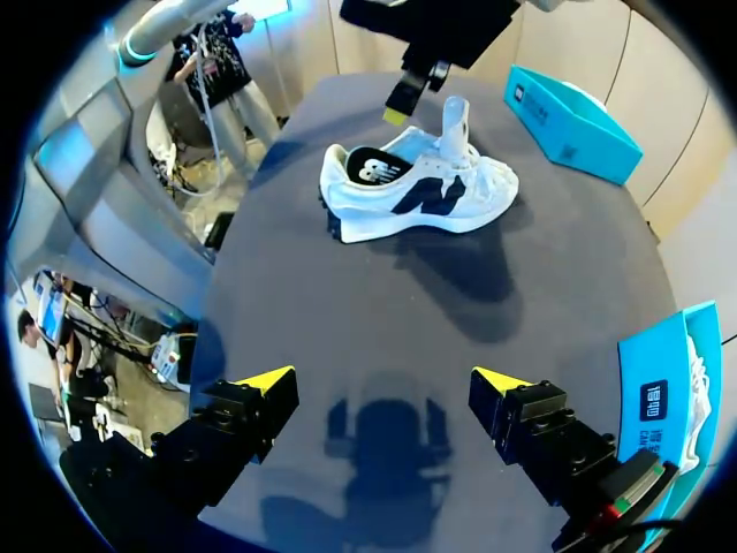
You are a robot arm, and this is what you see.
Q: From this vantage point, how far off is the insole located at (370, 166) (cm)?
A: Approximately 27.5 cm.
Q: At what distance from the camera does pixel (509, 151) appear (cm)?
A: Approximately 41.3 cm.
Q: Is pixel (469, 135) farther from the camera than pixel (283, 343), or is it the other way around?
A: Pixel (469, 135).
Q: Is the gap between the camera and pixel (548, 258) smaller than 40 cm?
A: Yes.
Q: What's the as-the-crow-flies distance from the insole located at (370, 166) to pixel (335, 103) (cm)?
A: Approximately 46.2 cm.
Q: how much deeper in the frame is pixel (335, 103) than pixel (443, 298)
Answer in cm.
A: Approximately 24.8 cm.
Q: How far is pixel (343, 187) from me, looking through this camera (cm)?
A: Approximately 25.4 cm.
